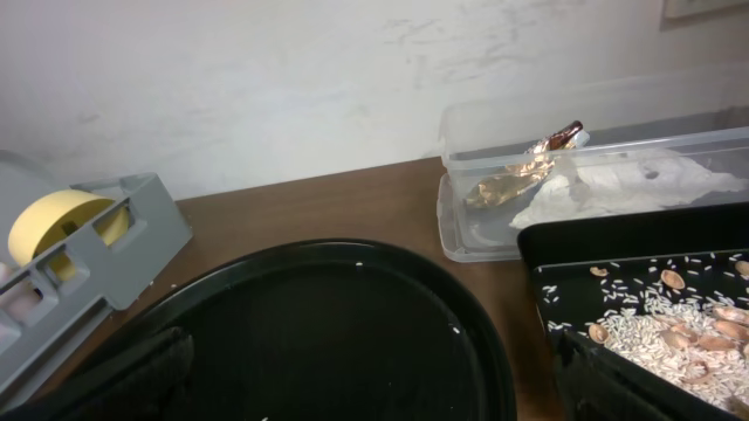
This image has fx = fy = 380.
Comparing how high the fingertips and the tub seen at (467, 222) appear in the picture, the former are lower.
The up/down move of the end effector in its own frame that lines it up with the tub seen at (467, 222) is 9.0 centimetres down.
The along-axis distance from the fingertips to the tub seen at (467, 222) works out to 25.1 centimetres.
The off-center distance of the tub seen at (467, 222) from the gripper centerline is 8.9 centimetres right.
